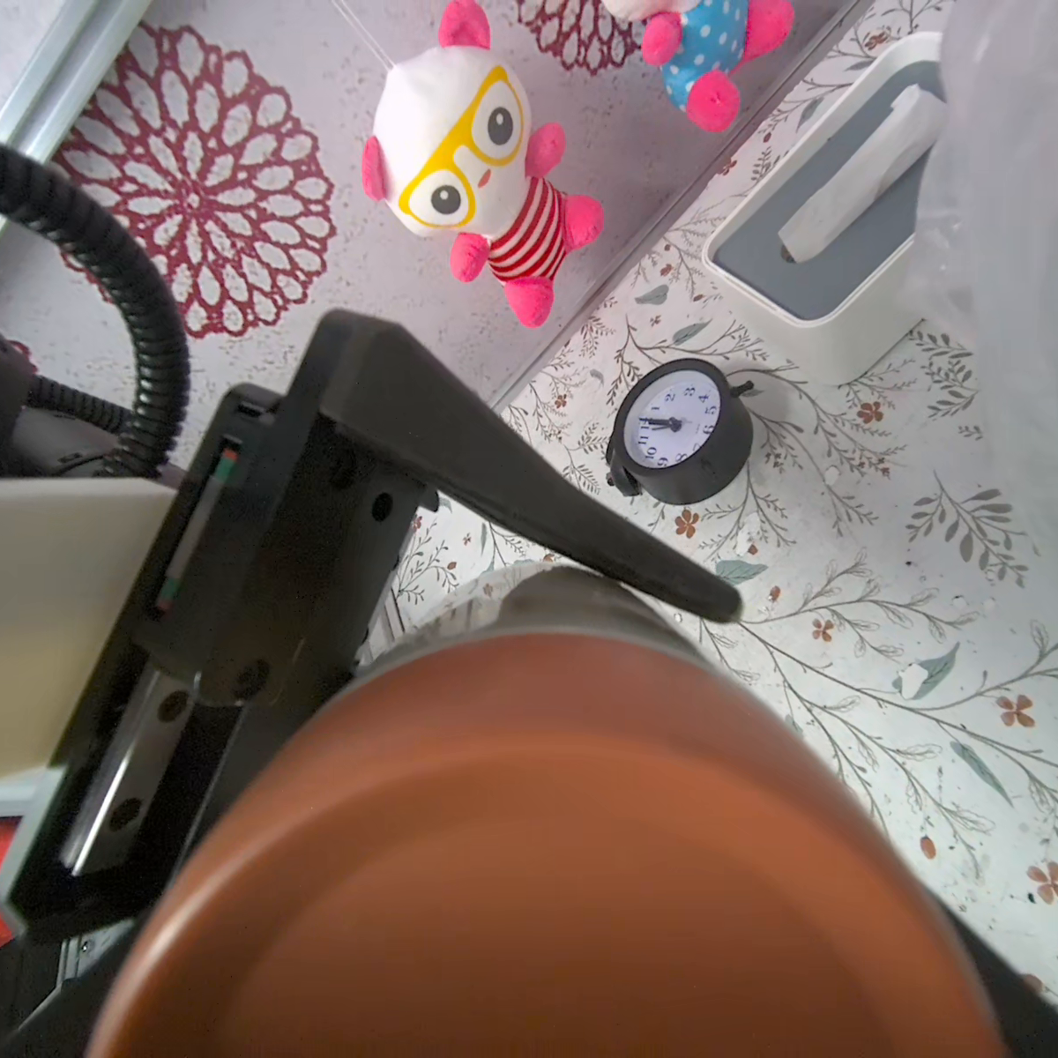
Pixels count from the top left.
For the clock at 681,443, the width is 9.3 centimetres.
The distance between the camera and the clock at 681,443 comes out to 38.6 centimetres.
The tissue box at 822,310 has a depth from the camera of 33.9 centimetres.
